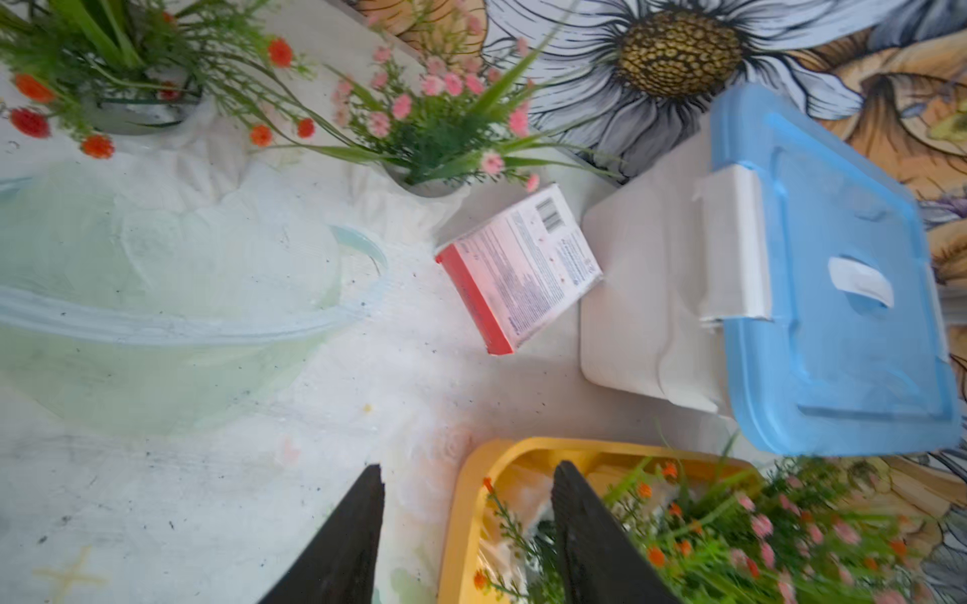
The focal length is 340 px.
camera depth of the small red-and-white carton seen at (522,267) (centimeters)	30
fingers-to-potted gypsophila seen at (780,544) vertical offset, tool frame (centimeters; positive means down)	+17
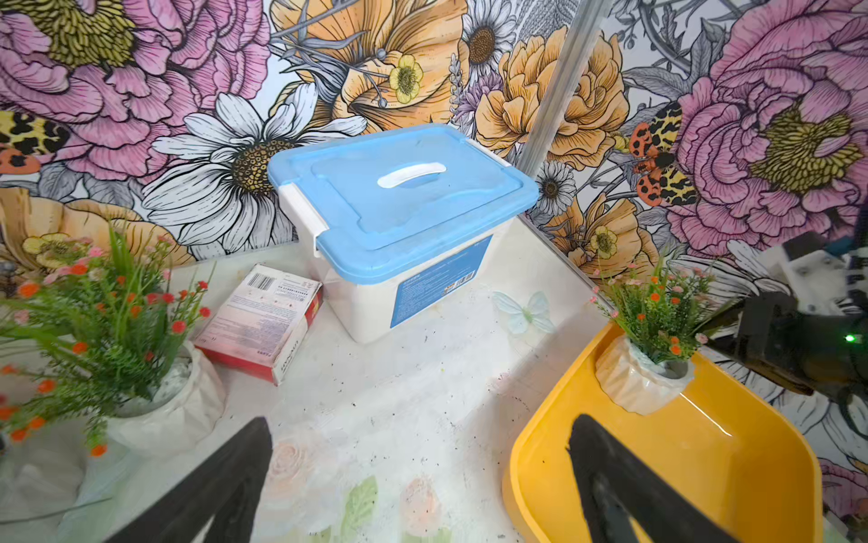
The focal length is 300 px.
camera depth of the small red-and-white carton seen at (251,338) (centimeters)	37
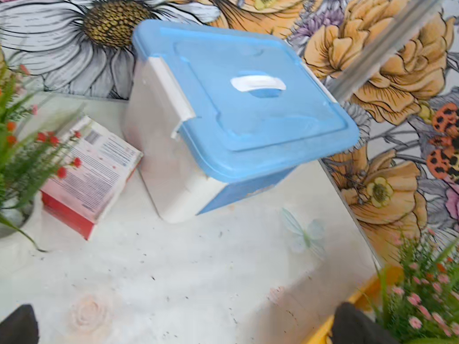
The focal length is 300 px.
camera depth of the small red-and-white carton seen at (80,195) (centimeters)	37
